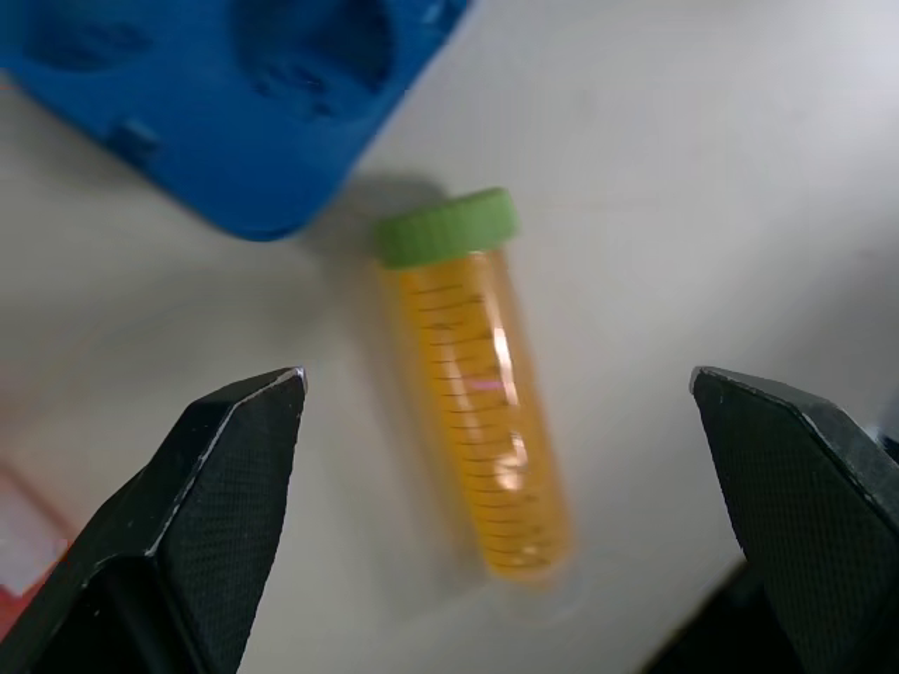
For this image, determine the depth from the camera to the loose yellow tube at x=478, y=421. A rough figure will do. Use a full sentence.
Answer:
Along the camera's viewing axis, the loose yellow tube at x=478, y=421 is 15 centimetres out.
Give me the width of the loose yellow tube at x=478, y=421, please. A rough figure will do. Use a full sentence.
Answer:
The width of the loose yellow tube at x=478, y=421 is 3 centimetres.
